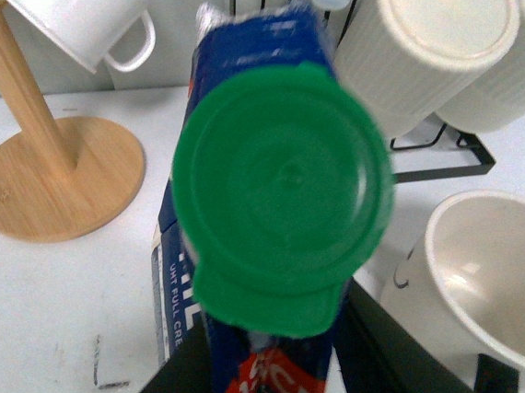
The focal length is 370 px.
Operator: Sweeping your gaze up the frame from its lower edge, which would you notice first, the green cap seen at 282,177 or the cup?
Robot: The cup.
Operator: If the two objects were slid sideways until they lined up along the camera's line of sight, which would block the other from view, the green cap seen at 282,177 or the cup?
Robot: The green cap.
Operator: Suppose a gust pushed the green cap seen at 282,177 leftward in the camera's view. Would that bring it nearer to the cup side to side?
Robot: No.
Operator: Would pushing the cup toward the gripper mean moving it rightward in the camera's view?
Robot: No.
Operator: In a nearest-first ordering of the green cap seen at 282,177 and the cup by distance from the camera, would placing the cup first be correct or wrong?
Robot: Wrong.
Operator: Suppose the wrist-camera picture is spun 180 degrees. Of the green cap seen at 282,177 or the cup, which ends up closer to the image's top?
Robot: The cup.
